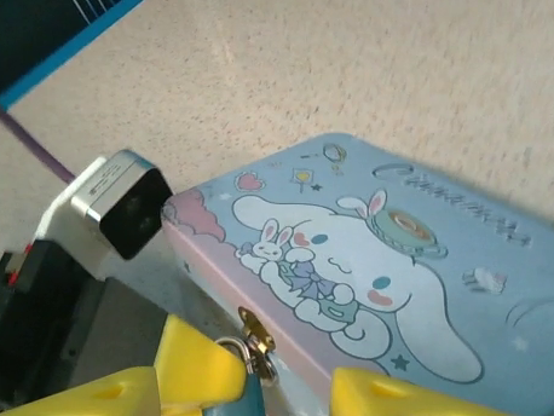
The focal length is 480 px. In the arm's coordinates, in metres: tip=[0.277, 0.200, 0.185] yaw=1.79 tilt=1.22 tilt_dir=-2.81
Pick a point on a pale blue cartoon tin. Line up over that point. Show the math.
Pale blue cartoon tin: at (381, 271)
Where the gripper would land: below the image
Gap right in the image ≈ 0.033 m
Gap up in the image ≈ 0.075 m
Image right, in the arm's axes = (cos(yaw), sin(yaw)) = (cos(1.79), sin(1.79)) = (-0.217, 0.976)
Image up, in the arm's axes = (-sin(yaw), cos(yaw)) = (-0.976, -0.217)
Move = gap right × image right + gap up × image up = 0.033 × (-0.217, 0.976) + 0.075 × (-0.976, -0.217) = (-0.080, 0.016) m
New position = tip + move = (0.277, 0.200) + (-0.080, 0.016) = (0.197, 0.216) m
Length of the move = √((-0.080)² + 0.016²) = 0.082 m
Lined up before the move (within 0.02 m)? 0.082 ≥ 0.02, so no
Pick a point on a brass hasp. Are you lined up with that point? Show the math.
Brass hasp: at (255, 336)
Where the gripper would land: below the image
Gap right in the image ≈ -0.021 m
Gap up in the image ≈ 0.055 m
Image right, in the arm's axes = (cos(yaw), sin(yaw)) = (cos(1.79), sin(1.79)) = (-0.217, 0.976)
Image up, in the arm's axes = (-sin(yaw), cos(yaw)) = (-0.976, -0.217)
Move = gap right × image right + gap up × image up = -0.021 × (-0.217, 0.976) + 0.055 × (-0.976, -0.217) = (-0.049, -0.032) m
New position = tip + move = (0.277, 0.200) + (-0.049, -0.032) = (0.228, 0.168) m
Length of the move = √((-0.049)² + (-0.032)²) = 0.059 m
Lined up (within 0.02 m)? 0.059 ≥ 0.02, so no
